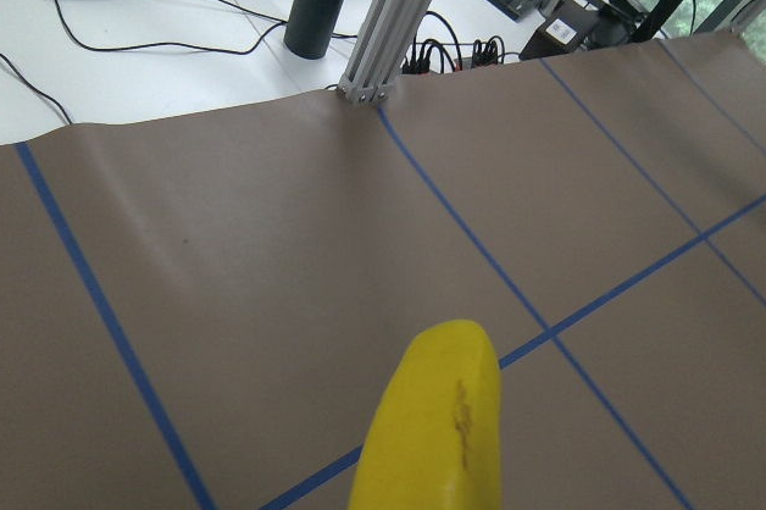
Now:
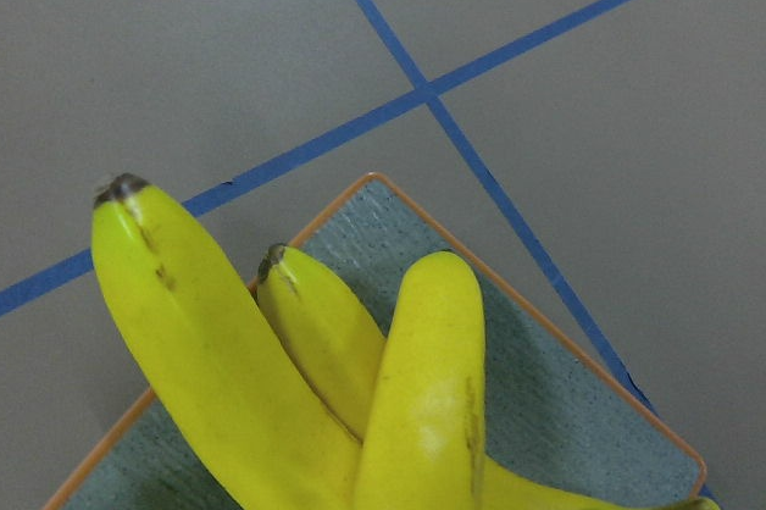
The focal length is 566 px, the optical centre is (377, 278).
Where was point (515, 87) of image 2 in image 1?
out of view
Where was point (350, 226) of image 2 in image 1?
out of view
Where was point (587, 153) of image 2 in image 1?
out of view
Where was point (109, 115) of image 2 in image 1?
out of view
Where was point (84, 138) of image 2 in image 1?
out of view
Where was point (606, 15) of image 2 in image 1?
hidden
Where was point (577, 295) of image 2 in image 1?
out of view
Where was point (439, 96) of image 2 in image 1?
out of view
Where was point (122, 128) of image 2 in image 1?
out of view
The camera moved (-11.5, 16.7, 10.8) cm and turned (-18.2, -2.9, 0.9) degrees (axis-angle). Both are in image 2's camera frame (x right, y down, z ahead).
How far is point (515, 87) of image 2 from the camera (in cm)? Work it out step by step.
Same point in image 1: out of view, so can't triangulate
Estimated depth ≈ 36.9 cm
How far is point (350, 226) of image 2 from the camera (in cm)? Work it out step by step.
Same point in image 1: out of view, so can't triangulate
Estimated depth ≈ 24.3 cm
